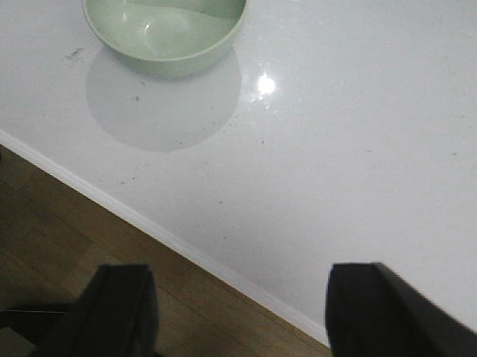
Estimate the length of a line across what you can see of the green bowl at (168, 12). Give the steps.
Actual size ~ 12.6 cm
Opposite edges: (87, 18), (241, 18)
Size in the image = 241 - 87 = 154 px
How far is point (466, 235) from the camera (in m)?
0.36
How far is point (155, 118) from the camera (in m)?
0.40
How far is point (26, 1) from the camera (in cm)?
44.5
